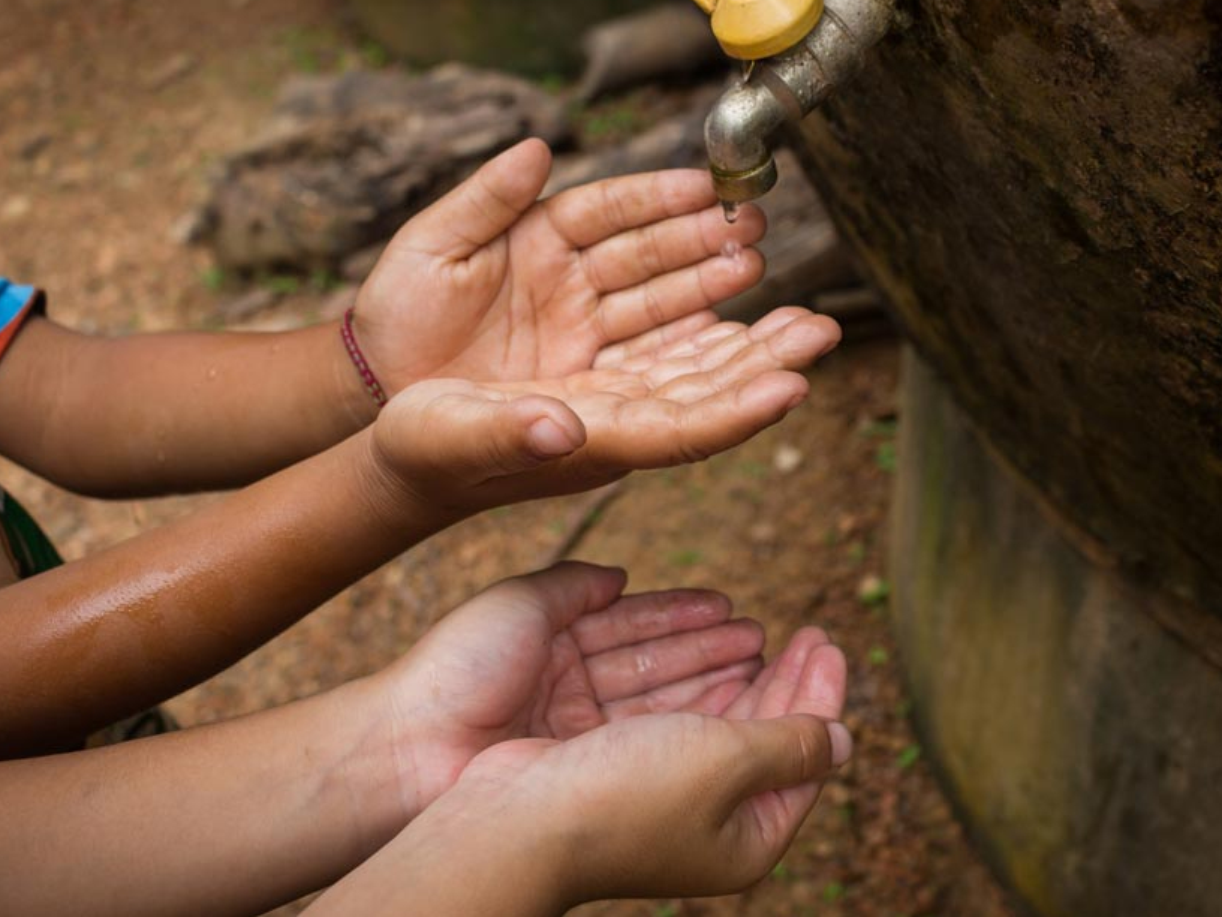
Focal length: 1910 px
distance from camera to the faucet at (x=794, y=84)	21 in
measured depth of the red and white bracelet at (x=360, y=360)	27 in
sensor-to-spot at (x=505, y=603) distance	25 in
the spot at (x=1093, y=716) distance from lens	29 in
the spot at (x=1065, y=689) or the spot at (x=578, y=712) nearer camera	the spot at (x=578, y=712)
Euclidean distance the red and white bracelet at (x=360, y=360) to the spot at (x=505, y=603)	4 in
